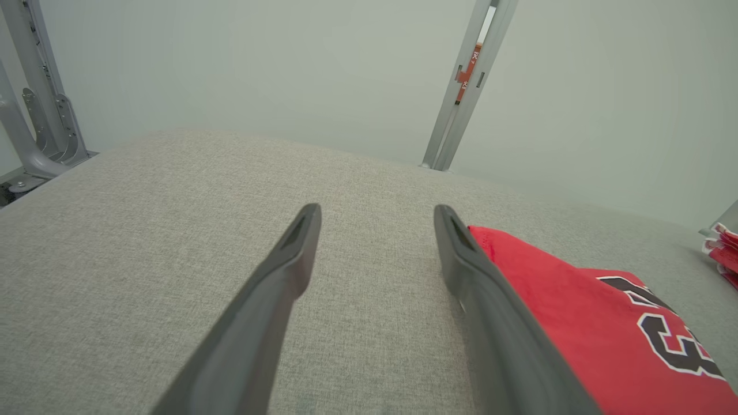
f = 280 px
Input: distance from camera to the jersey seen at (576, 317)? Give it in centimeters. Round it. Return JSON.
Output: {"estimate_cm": 20}
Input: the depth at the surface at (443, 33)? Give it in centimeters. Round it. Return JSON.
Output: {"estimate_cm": 61}
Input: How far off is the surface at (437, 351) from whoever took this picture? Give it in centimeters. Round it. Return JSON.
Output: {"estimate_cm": 20}
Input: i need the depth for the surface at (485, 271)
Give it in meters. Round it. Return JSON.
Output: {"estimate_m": 0.08}
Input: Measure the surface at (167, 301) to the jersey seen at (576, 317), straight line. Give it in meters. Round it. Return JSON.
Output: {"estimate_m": 0.30}
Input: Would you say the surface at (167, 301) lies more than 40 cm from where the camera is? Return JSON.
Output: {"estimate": false}
